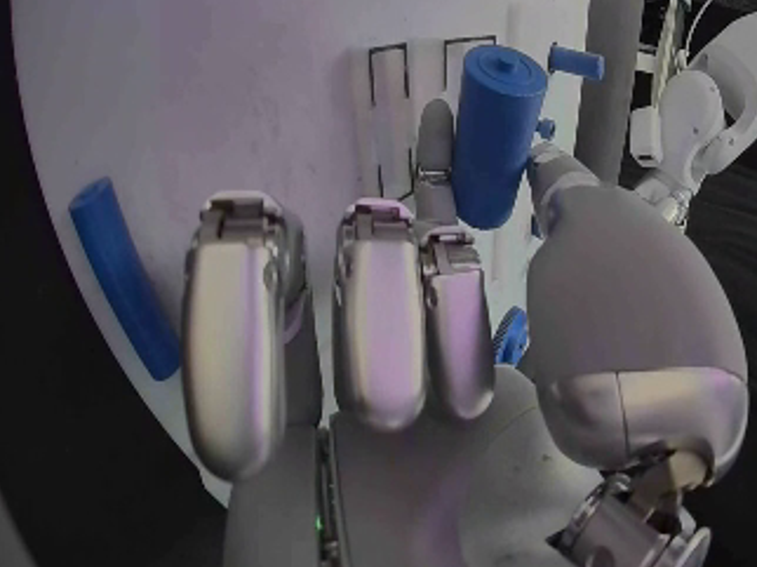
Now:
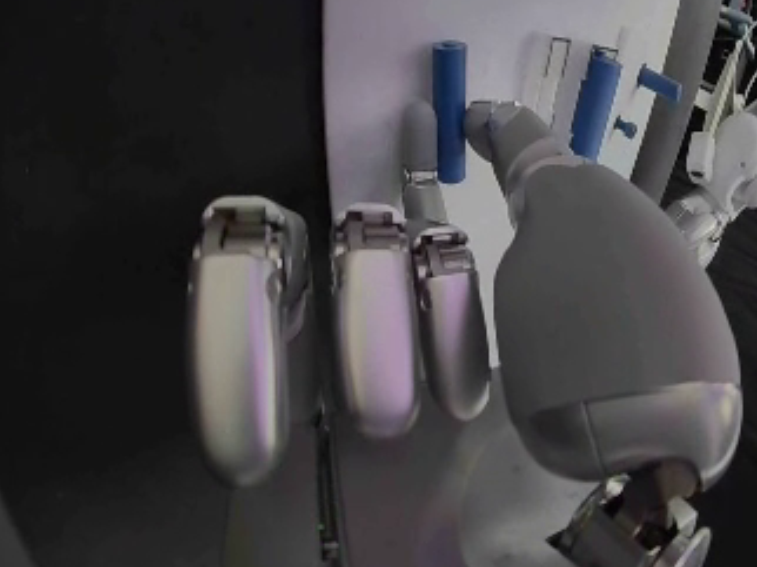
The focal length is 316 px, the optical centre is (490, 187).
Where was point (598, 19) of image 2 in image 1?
[467, 6]
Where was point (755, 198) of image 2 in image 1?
[716, 163]
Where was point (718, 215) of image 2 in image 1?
[678, 195]
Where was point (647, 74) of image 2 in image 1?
[561, 54]
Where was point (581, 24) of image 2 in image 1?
[438, 19]
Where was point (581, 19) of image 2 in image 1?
[437, 13]
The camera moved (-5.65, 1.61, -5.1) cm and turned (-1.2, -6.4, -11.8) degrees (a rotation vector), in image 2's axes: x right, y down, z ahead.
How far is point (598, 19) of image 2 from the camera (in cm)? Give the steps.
In image 1: (467, 6)
Lens distortion: too large to triangulate
Estimated depth ≈ 21.1 cm
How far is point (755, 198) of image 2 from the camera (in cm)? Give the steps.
In image 1: (716, 163)
Lens distortion: too large to triangulate
Estimated depth ≈ 33.3 cm
